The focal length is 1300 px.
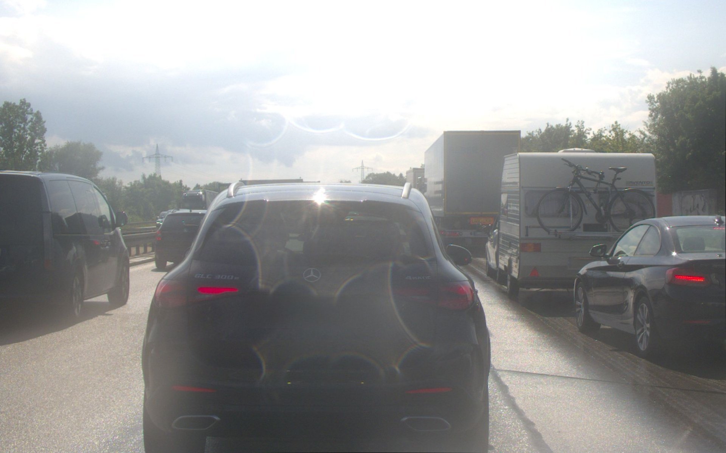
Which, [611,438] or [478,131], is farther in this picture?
[478,131]

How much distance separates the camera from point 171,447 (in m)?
6.29

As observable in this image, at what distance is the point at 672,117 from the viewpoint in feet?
244

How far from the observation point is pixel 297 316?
6311 millimetres

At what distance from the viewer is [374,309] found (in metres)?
6.33

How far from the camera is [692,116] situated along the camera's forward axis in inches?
2549

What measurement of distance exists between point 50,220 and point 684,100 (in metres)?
58.9

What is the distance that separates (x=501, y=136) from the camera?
42.5m

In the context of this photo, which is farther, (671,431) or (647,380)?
(647,380)

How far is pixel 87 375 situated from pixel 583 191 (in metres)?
9.97

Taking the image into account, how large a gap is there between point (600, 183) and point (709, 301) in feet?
25.9

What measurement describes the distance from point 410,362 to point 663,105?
67.6m

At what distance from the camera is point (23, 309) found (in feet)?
51.0

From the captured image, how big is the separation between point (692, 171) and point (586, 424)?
61.3 metres

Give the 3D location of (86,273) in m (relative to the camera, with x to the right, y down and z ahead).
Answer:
(-3.51, 0.65, 16.57)

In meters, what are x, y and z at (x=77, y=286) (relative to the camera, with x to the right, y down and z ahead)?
(-3.51, 0.80, 16.06)

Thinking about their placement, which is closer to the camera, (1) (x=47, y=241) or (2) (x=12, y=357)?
(2) (x=12, y=357)

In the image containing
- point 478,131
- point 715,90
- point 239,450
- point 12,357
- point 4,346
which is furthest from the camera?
point 715,90

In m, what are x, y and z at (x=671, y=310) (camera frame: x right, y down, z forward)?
(2.97, 0.84, 12.37)

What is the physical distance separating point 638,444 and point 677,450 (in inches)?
10.2

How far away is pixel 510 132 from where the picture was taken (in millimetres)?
42755

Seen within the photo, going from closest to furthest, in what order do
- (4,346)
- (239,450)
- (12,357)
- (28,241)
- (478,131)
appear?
(239,450)
(12,357)
(4,346)
(28,241)
(478,131)

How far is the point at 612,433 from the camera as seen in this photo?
8.94 meters
